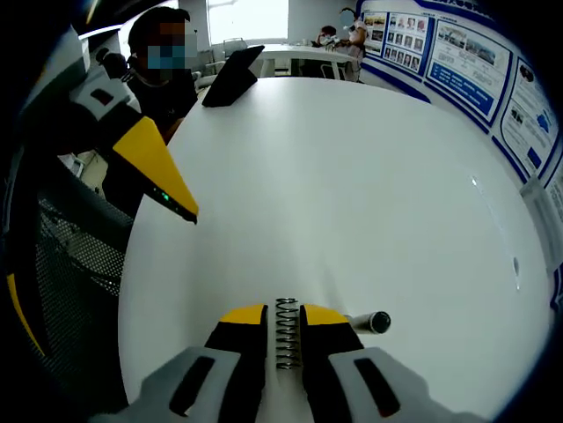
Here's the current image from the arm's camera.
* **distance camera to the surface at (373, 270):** 5.6 inches
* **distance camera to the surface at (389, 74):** 81.5 inches
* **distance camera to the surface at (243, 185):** 7.6 inches
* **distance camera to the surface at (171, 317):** 4.5 inches
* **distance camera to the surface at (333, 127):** 10.7 inches
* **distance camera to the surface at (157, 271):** 5.4 inches
